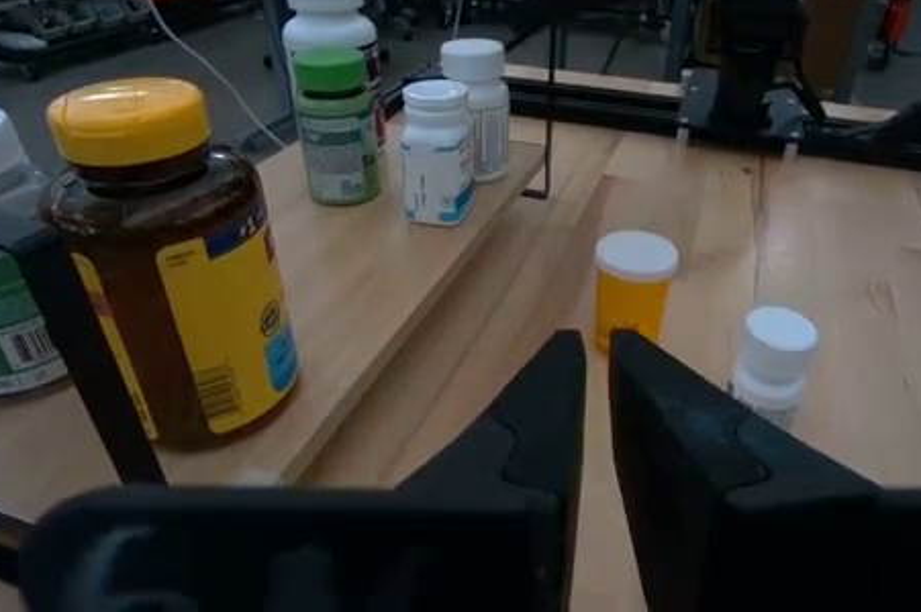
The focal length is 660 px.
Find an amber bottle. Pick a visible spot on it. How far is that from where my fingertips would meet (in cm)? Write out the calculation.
Where the fingertips would meet: at (607, 366), depth ≈ 11.0 cm
Amber bottle: at (174, 266), depth ≈ 22.3 cm
Forward = object depth - fingertip depth = 22.3 - 11.0 = 11.3 cm
Right of the fingertips ≈ -13.6 cm
Down from the fingertips ≈ -1.4 cm
Distance = √(forward² + right² + down²) = √(11.3² + (-13.6)² + (-1.4)²) = 17.7 cm
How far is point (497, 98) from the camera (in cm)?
45.3
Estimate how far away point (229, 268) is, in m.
0.238
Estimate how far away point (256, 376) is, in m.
0.264
